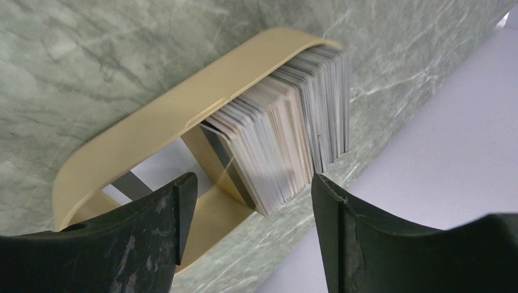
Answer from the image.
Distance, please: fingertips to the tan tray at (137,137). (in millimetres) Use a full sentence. The separation between the fingertips and the tan tray at (137,137) measures 63 mm.
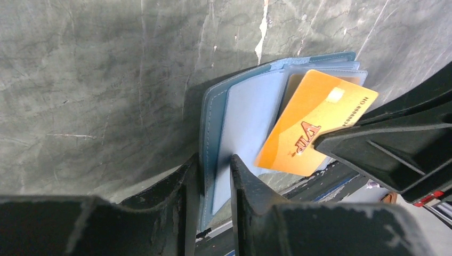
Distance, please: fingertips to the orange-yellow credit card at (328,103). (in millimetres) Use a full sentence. The separation between the fingertips and the orange-yellow credit card at (328,103) measures 83 mm.
